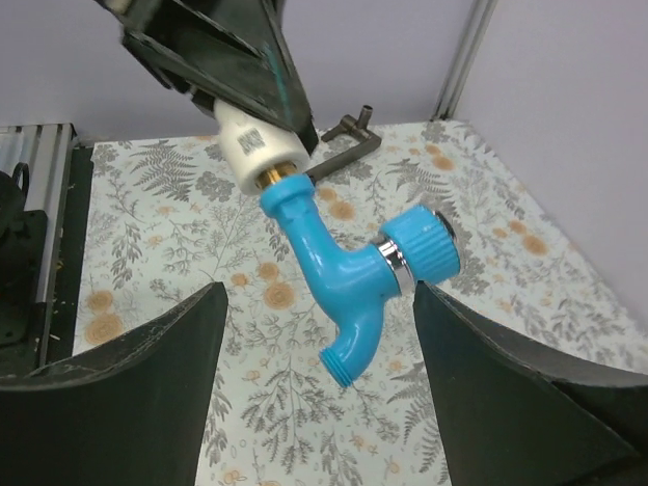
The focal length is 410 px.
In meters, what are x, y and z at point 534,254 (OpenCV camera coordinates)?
(0.319, 0.018, 0.612)

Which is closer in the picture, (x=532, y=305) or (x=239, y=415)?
(x=239, y=415)

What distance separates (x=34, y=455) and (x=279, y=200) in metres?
0.139

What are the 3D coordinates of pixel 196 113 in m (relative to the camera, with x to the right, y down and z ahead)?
(-0.231, -0.235, 0.739)

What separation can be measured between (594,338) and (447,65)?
570 millimetres

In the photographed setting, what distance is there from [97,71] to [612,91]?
0.760 meters

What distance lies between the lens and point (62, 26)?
581 millimetres

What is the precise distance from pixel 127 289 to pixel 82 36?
39.3cm

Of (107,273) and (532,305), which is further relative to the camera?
(532,305)

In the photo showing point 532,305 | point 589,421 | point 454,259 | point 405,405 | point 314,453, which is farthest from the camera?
point 532,305

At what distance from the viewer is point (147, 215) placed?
22.58 inches

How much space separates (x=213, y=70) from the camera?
0.185m

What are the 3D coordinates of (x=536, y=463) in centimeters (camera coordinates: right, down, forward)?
(3.7, 3.8, 6.9)

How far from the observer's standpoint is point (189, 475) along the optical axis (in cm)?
11.0

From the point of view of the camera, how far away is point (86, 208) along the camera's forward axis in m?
0.574

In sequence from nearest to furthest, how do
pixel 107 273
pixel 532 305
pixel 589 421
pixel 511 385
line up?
pixel 589 421
pixel 511 385
pixel 107 273
pixel 532 305

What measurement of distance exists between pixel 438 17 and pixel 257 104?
2.267ft

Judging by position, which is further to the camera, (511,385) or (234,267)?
(234,267)

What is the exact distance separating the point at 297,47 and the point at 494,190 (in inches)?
16.60

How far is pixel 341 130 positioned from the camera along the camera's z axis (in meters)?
0.746

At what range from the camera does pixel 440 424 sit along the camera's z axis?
12.0 cm

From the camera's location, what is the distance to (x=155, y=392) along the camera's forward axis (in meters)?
0.087

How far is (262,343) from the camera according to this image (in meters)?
0.467
